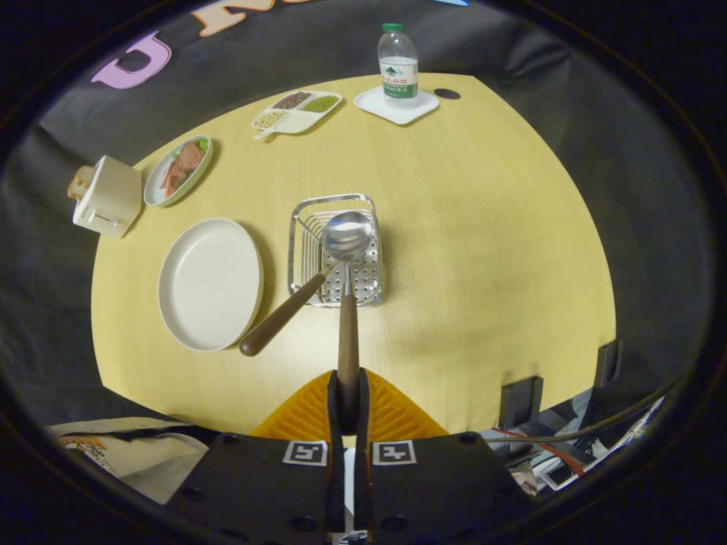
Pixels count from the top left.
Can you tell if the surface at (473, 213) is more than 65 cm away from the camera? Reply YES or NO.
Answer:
NO
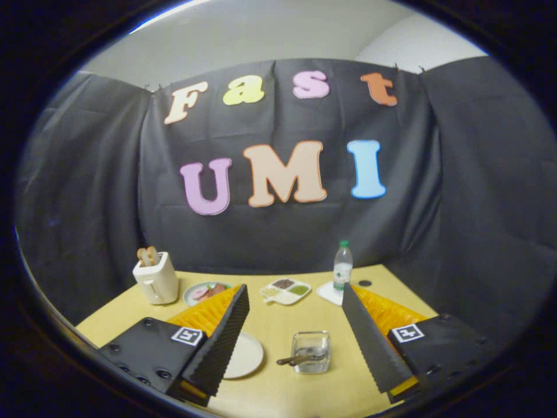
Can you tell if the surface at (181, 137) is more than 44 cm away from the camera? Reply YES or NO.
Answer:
YES
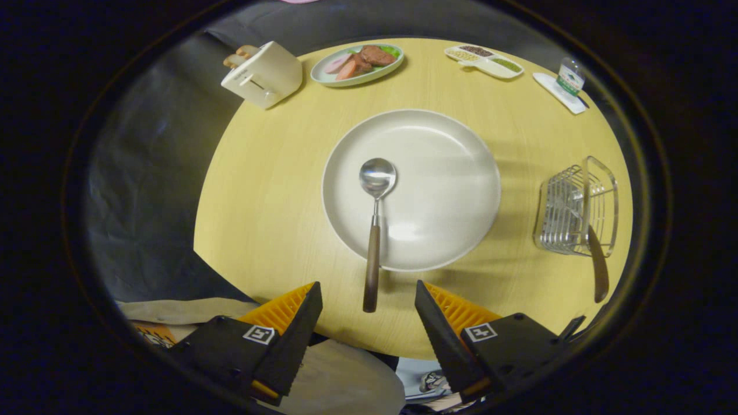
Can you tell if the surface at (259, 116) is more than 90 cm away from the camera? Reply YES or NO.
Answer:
NO
